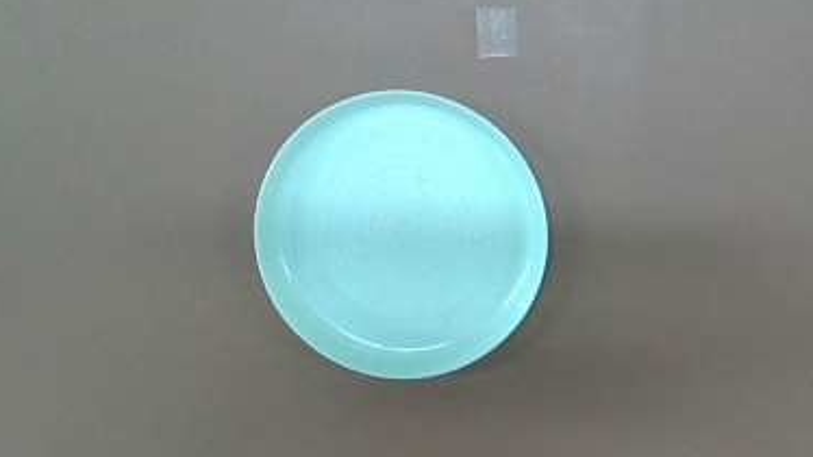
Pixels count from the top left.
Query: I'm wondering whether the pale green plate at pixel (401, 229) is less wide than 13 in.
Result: yes
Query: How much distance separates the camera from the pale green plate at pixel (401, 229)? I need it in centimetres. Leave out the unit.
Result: 54.1
